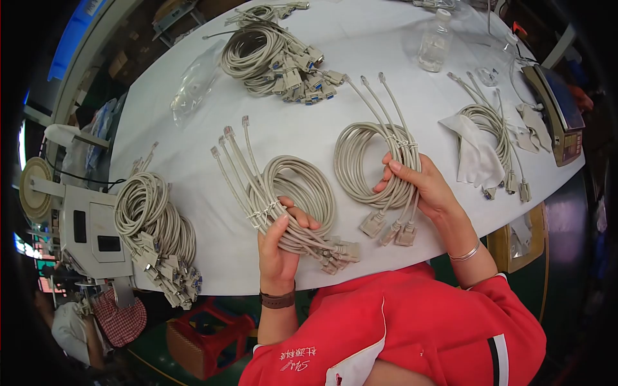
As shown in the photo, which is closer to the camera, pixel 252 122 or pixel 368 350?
pixel 368 350

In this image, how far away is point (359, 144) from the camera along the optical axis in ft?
1.130

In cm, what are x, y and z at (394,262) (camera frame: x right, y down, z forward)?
(14.5, 13.2, 33.3)

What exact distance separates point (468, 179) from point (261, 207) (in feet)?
1.276

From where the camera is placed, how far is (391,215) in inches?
13.32

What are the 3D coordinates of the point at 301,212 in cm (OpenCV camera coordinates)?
(-2.1, 2.9, 26.7)

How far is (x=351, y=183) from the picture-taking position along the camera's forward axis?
35.9 cm

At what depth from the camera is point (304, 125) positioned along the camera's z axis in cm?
40.7

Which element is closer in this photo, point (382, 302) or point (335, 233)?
point (382, 302)

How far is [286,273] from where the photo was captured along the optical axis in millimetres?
282

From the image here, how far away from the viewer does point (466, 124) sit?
0.294 meters

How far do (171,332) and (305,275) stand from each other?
981 millimetres

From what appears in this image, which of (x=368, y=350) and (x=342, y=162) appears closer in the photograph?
(x=368, y=350)

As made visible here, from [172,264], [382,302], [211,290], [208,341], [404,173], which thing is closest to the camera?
[382,302]

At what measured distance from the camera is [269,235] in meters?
0.243

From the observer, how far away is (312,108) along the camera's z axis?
40.6cm

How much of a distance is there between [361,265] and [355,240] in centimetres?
5.2

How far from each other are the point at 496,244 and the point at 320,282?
3.566 ft

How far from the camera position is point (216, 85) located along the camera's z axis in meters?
0.473

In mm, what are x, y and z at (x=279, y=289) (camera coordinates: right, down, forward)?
(-57, 152, 280)

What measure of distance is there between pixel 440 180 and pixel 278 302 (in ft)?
1.013

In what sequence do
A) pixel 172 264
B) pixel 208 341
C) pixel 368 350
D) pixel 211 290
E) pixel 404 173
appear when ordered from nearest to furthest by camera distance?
pixel 368 350, pixel 404 173, pixel 172 264, pixel 211 290, pixel 208 341

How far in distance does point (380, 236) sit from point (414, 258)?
82 millimetres
